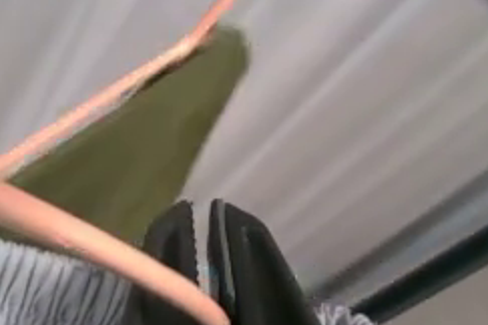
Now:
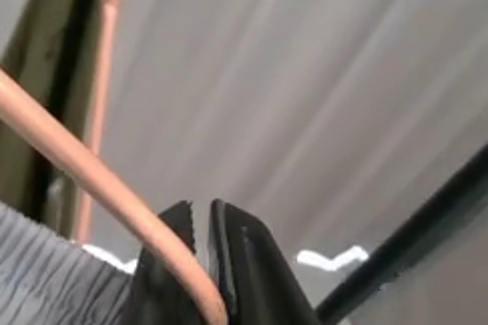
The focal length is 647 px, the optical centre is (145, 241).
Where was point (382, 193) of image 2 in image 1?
[319, 225]
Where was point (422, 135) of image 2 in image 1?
[367, 176]
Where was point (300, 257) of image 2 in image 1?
hidden
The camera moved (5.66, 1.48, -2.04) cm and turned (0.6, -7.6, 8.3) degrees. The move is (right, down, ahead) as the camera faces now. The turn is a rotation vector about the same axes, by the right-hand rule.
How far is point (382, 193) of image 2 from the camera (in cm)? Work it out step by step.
In image 1: (319, 225)
Lens distortion: small
With the camera's turn undone = (319, 225) rotated by (-0.6, 7.6, -8.3) degrees = (411, 199)
Parallax in x = 411 - 382 = 29 px
Pixels from centre = 411 - 145 = 266 px
Depth = (focal length * move right - pixels from centre * move ahead) / parallax = (647 * 5.66 - 266 * (-2.04)) / 29 = (3662.02 - (-542.64)) / 29 = 4204.66 / 29 = 145.0 cm
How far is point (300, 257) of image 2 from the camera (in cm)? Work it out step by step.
In image 1: hidden, so can't triangulate
Depth by eye ≈ 161.3 cm
